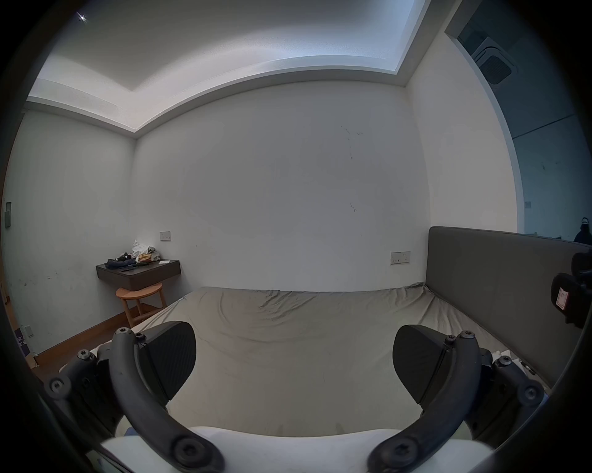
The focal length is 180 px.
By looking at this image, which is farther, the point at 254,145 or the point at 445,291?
the point at 254,145

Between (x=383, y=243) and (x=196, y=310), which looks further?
(x=383, y=243)

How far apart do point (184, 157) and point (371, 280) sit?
2061 millimetres

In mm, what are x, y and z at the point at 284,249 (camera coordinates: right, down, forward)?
(-94, 94, 1353)

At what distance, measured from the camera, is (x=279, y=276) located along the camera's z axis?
1.38 metres

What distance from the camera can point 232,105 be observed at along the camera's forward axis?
4.281 feet

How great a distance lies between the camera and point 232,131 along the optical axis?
1.33 metres

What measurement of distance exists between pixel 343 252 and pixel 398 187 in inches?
26.82

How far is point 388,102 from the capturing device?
3.658ft

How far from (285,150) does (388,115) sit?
37.47 inches

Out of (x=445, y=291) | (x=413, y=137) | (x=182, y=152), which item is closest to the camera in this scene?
(x=445, y=291)

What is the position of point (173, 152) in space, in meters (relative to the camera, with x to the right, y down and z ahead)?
(-1.296, -0.897, 1.418)

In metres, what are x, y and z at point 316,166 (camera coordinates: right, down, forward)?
(0.154, -0.541, 1.268)

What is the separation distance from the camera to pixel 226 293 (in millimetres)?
1321

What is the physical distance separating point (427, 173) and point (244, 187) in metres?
1.54

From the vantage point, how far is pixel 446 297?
2.855 ft

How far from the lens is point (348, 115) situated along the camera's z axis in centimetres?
118.7

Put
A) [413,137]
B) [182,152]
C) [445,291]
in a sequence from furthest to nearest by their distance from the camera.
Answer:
[182,152] → [413,137] → [445,291]

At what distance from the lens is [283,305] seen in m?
1.14

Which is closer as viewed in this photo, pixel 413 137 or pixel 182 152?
pixel 413 137

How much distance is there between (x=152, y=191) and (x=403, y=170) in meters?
2.48

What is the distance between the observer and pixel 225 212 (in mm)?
1391

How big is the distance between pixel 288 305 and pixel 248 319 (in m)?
0.30
